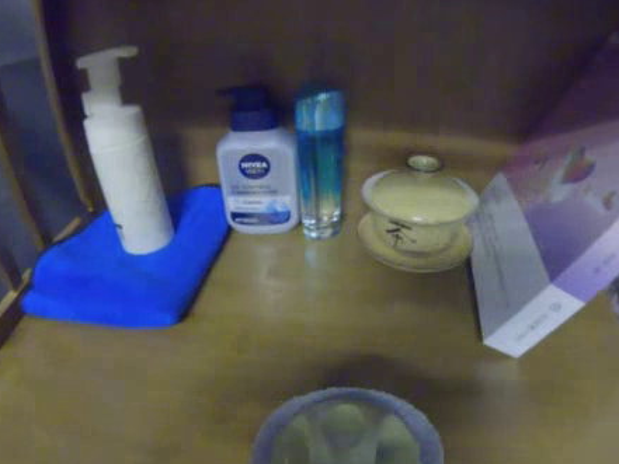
(1) Which object has the greater depth, the wooden countertop at [103, 428] or the white pump bottle at [127, 154]?
Solution: The white pump bottle.
(2) How far apart are the white pump bottle at [127, 154] and the saucer at [417, 262] in real space, point to point?
Solution: 225 mm.
(3) Tell me how far into the scene the blue cloth at [124, 267] sits, measured from the camera.
Solution: 310 mm.
(4) Could you work out the distance between the blue cloth at [124, 267] and pixel [407, 48]?
Solution: 269 mm.
(5) From where this photo was taken, how far away is the slim blue bottle at [319, 159]?
Solution: 324 mm.
